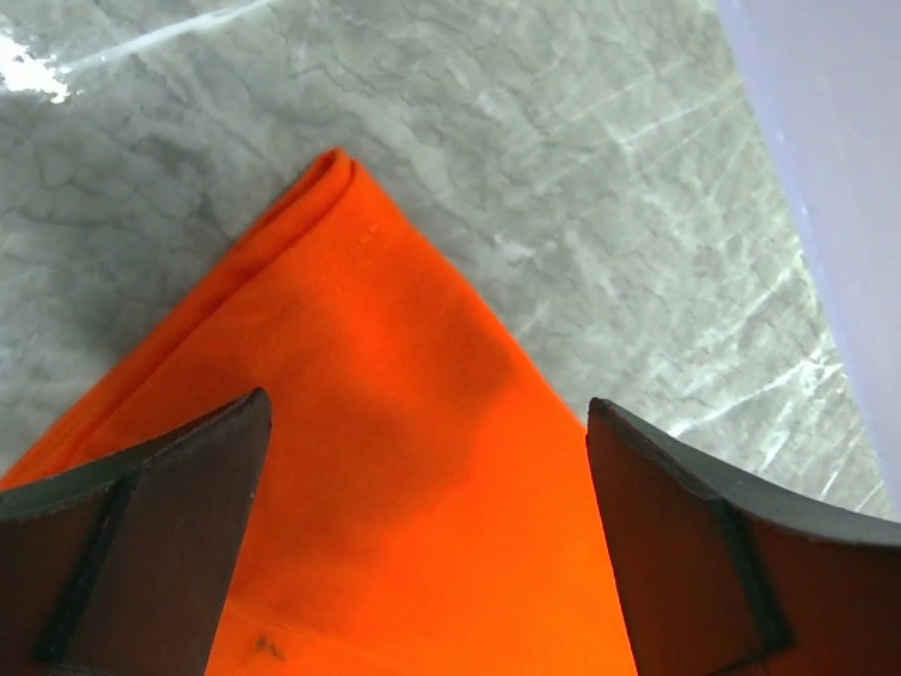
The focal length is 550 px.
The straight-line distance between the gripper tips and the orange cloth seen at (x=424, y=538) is 0.08 metres.
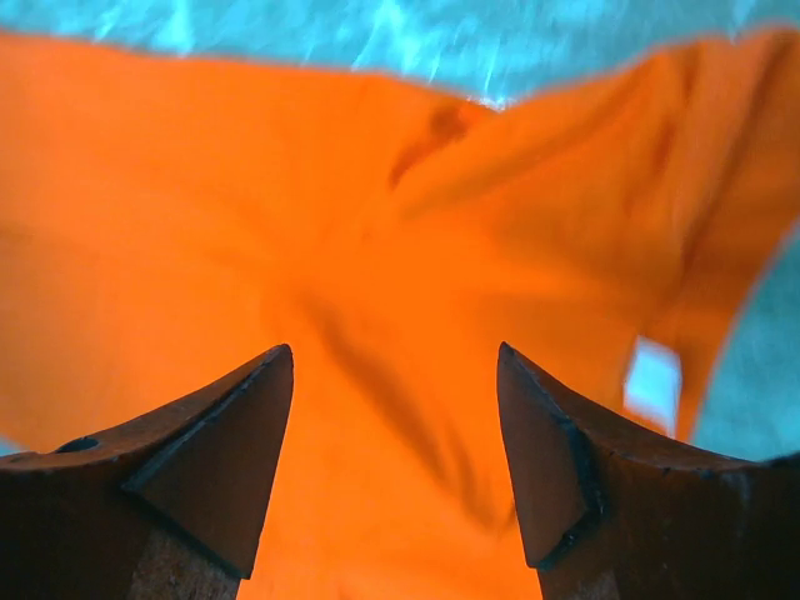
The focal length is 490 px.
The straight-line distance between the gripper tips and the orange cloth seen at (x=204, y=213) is 0.17 metres.
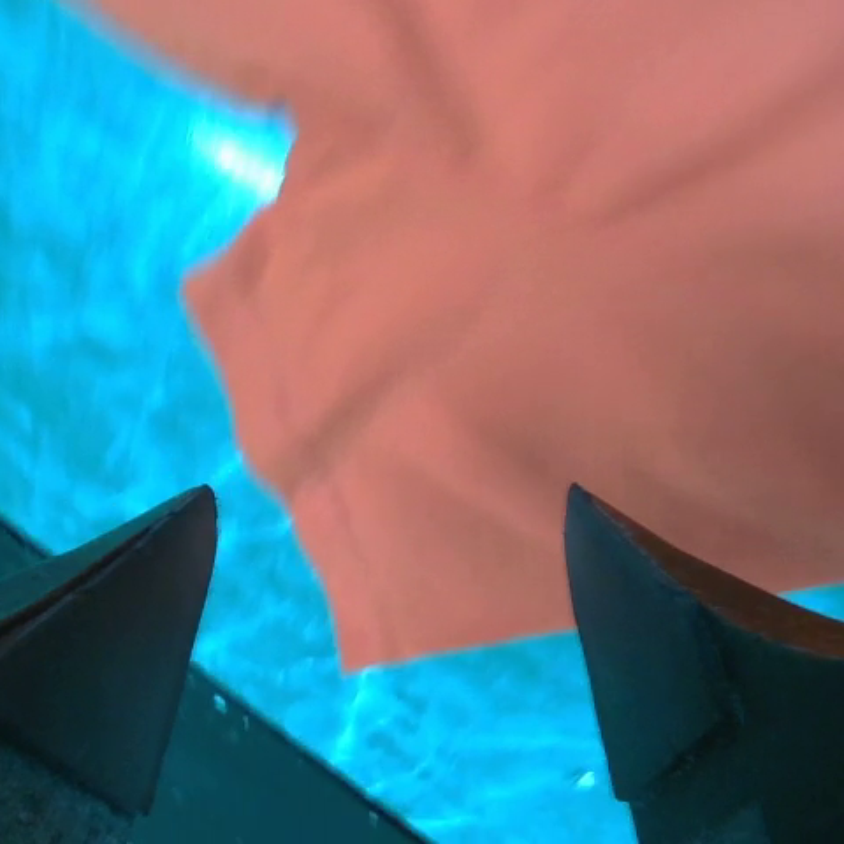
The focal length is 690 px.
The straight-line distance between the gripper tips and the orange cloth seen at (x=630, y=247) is 0.10 metres.
